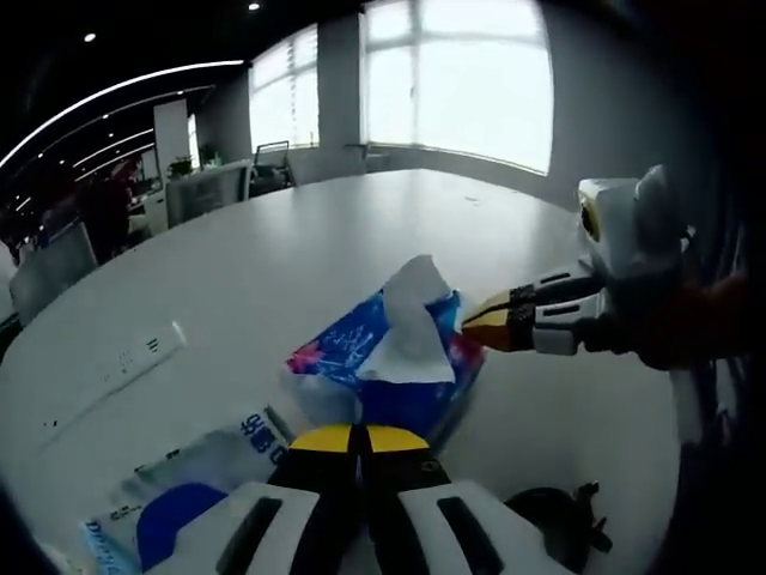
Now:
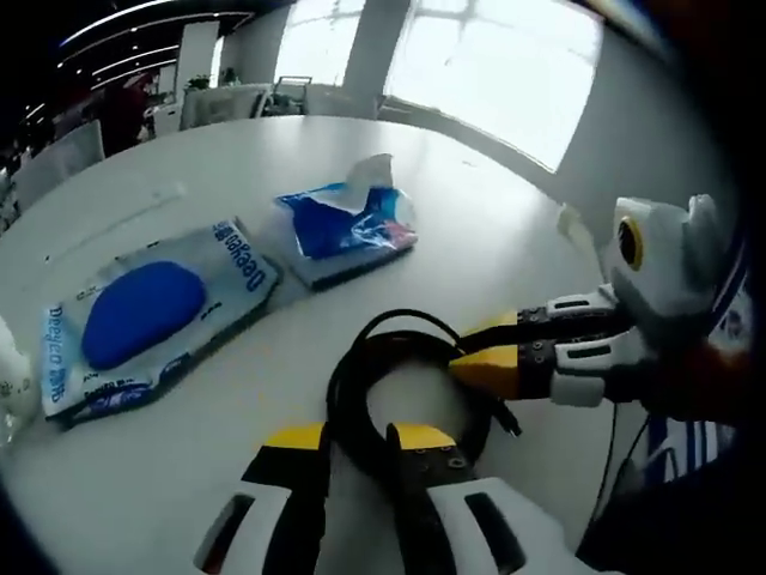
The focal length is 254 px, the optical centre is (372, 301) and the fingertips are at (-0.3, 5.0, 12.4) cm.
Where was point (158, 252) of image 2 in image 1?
[183, 463]
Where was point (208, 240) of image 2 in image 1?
[241, 449]
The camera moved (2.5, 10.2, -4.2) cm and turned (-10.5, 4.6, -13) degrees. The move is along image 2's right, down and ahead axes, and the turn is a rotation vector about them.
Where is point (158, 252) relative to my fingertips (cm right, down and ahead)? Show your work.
Same point in image 1: (183, 463)
Lens distortion: too large to triangulate
Depth by eye ≈ 16.0 cm
Right of the camera ≈ -18.7 cm
Down from the camera ≈ -4.3 cm
From the fingertips = (right, down, depth) − fingertips = (-18.7, -4.3, 16.0) − (-0.3, 5.0, 12.4) = (-18.4, -9.3, 3.6) cm
Would the fingertips close on that exact spot? no
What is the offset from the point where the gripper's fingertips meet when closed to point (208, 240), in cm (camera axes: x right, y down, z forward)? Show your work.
Same point in image 1: (241, 449)
Lens distortion: too large to triangulate
Depth by eye ≈ 17.9 cm
Right of the camera ≈ -13.9 cm
Down from the camera ≈ -5.2 cm
From the fingertips = (right, down, depth) − fingertips = (-13.9, -5.2, 17.9) − (-0.3, 5.0, 12.4) = (-13.6, -10.2, 5.5) cm
Would the fingertips close on that exact spot? no
